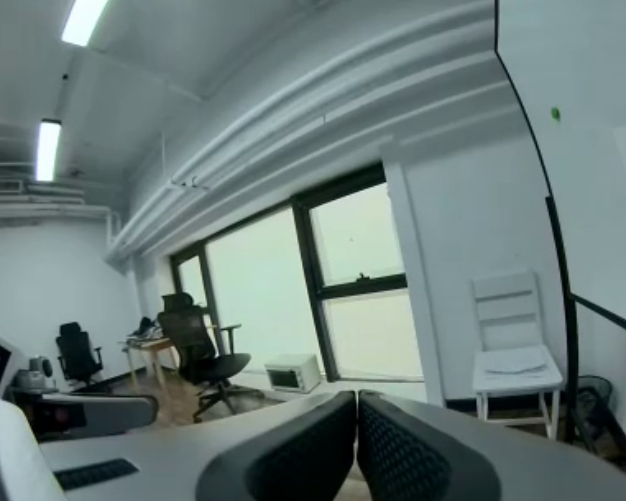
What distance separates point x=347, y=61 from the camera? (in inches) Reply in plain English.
Point x=347, y=61 has a depth from the camera of 41.9 inches.
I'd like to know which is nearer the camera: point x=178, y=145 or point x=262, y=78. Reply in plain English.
Measured from the camera, the closer of point x=178, y=145 and point x=262, y=78 is point x=262, y=78.
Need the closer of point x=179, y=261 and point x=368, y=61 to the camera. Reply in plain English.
When point x=179, y=261 and point x=368, y=61 are compared by distance to the camera, the closer is point x=368, y=61.
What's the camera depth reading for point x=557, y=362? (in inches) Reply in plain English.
The camera sees point x=557, y=362 at a depth of 34.8 inches.
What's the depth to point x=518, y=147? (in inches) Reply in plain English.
Point x=518, y=147 is at a depth of 40.7 inches.
